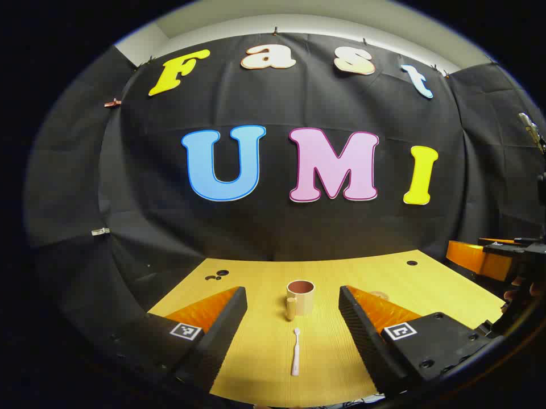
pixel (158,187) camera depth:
66 centimeters
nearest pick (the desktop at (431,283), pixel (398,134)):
The desktop at (431,283)
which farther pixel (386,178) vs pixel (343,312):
Pixel (386,178)
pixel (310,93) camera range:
56 centimeters
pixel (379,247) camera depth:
68 centimeters
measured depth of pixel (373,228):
66 centimeters
